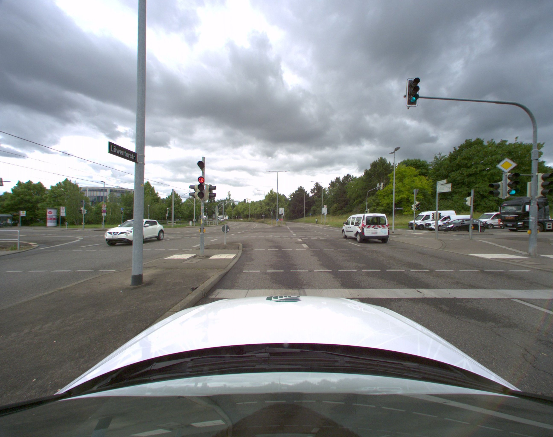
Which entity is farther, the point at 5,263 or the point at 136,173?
the point at 5,263

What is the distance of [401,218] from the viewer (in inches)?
1721

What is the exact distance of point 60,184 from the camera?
53.8 meters

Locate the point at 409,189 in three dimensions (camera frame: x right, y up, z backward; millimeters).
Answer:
(28959, 6087, -46369)

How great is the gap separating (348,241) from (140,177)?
11746mm

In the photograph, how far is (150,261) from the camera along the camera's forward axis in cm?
758

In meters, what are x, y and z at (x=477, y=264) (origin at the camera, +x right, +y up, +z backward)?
(6.36, -1.50, -6.67)

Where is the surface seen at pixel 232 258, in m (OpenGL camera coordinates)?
(-1.78, -1.51, -7.64)

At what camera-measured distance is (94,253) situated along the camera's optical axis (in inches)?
377

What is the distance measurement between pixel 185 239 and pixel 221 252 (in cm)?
839

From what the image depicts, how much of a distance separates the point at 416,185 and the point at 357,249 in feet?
138

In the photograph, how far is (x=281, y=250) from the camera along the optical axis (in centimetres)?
983

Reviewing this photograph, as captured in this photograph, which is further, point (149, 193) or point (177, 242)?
point (149, 193)

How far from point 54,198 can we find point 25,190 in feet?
22.5

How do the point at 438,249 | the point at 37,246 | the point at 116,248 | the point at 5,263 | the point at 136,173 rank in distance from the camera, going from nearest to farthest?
the point at 136,173
the point at 5,263
the point at 438,249
the point at 116,248
the point at 37,246

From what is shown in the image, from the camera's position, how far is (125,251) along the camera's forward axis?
10204 millimetres

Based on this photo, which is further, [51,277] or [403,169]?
[403,169]

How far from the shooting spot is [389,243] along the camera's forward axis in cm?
1206

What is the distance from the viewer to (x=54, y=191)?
51.8 m

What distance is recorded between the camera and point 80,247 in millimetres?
11721

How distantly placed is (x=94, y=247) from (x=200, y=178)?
8.90 meters

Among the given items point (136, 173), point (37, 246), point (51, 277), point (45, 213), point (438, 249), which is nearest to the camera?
point (136, 173)

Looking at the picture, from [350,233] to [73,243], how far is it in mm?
18526
